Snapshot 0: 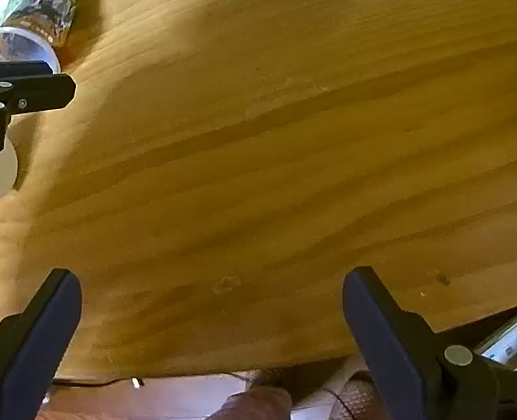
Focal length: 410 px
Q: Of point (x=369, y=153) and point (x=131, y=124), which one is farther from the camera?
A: Point (x=131, y=124)
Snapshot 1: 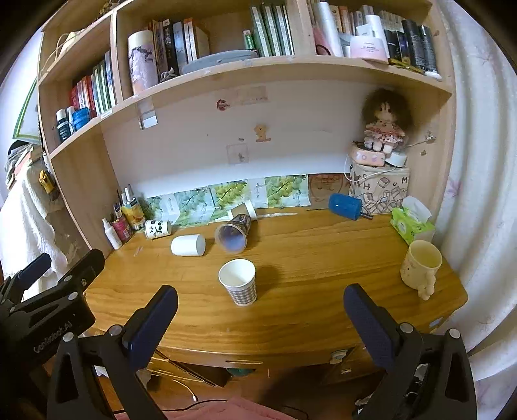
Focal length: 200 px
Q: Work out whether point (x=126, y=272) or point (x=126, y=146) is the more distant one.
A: Point (x=126, y=146)
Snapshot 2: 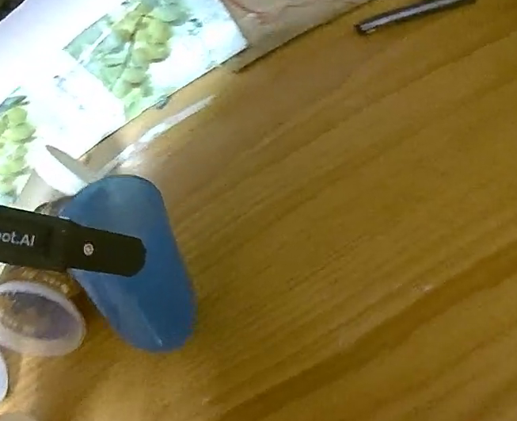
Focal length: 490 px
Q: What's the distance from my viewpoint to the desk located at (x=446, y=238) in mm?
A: Approximately 271 millimetres
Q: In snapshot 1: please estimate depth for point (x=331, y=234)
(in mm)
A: Approximately 548 millimetres
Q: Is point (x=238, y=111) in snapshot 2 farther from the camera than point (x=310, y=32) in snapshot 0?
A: Yes
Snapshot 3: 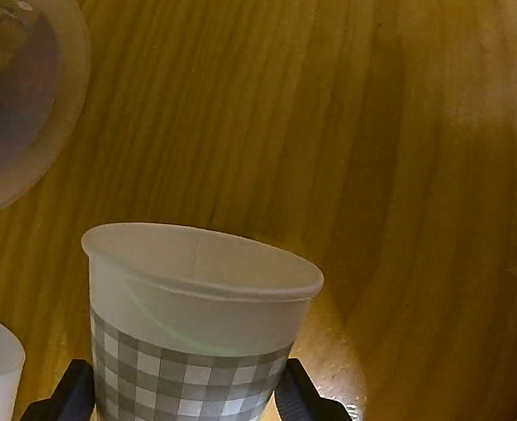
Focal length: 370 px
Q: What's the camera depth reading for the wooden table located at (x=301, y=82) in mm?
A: Approximately 152 millimetres
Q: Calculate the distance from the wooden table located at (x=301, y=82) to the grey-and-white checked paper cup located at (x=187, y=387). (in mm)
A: Approximately 127 millimetres
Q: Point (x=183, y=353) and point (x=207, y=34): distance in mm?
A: Approximately 132 millimetres
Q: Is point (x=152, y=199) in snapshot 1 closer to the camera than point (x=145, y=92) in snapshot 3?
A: No
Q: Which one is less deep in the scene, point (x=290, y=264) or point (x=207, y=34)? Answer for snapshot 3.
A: Point (x=290, y=264)
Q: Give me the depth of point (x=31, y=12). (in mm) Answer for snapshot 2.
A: Approximately 421 millimetres
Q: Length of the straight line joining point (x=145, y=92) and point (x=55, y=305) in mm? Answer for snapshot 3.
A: Approximately 100 millimetres
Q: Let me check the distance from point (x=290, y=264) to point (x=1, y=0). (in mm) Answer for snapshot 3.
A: Approximately 138 millimetres
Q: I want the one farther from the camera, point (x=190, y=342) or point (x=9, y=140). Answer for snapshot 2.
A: Point (x=9, y=140)
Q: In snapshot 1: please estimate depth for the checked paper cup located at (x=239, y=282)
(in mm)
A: Approximately 383 millimetres
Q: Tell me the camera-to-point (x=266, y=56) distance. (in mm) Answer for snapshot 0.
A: Approximately 298 millimetres
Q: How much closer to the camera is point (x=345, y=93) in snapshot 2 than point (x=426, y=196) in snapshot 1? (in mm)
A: 67 millimetres
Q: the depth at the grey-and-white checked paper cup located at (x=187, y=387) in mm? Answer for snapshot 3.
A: Approximately 78 millimetres
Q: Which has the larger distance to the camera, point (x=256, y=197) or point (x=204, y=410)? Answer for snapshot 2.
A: Point (x=256, y=197)
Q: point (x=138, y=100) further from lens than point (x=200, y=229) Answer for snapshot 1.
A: No
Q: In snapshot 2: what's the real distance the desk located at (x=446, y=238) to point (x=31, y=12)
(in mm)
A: Approximately 427 millimetres
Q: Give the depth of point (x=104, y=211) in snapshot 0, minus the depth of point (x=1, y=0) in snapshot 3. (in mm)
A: 207 millimetres
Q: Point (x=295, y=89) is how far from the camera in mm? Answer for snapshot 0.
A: Approximately 284 millimetres
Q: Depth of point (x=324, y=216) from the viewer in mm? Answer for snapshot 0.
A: Approximately 254 millimetres
